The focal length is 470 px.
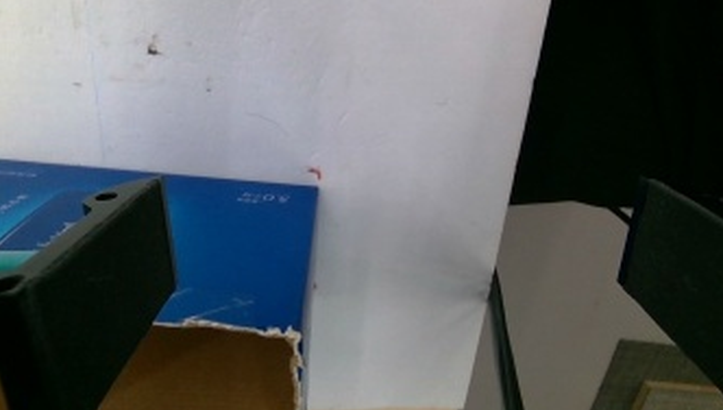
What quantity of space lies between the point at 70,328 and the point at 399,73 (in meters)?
0.28

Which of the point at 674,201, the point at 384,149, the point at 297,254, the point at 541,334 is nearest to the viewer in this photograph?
the point at 674,201

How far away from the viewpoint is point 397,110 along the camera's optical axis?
1.058ft

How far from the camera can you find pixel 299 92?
1.031 ft

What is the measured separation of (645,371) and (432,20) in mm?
1235

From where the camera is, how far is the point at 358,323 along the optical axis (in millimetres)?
389

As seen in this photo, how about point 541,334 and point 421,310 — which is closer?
point 421,310

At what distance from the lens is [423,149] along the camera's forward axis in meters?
0.34

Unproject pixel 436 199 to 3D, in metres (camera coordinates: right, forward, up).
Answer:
(0.055, 0.350, 0.004)

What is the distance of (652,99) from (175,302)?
0.39 m

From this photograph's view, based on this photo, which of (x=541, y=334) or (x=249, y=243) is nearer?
(x=249, y=243)

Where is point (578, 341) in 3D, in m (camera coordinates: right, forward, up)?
(0.513, 1.138, -0.322)

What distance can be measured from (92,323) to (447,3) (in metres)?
0.29

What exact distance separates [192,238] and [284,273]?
0.06 m

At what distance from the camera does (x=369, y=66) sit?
310 mm

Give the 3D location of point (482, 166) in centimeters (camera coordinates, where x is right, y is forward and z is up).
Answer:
(8.7, 34.2, 2.8)

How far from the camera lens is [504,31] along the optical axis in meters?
0.31

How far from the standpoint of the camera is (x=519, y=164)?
42.3 centimetres

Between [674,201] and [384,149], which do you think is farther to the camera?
[384,149]

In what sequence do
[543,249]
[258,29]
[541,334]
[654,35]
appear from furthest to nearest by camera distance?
[541,334]
[543,249]
[654,35]
[258,29]

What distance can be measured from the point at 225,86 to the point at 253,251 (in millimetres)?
125

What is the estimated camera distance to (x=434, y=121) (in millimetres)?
327

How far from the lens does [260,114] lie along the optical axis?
12.54 inches
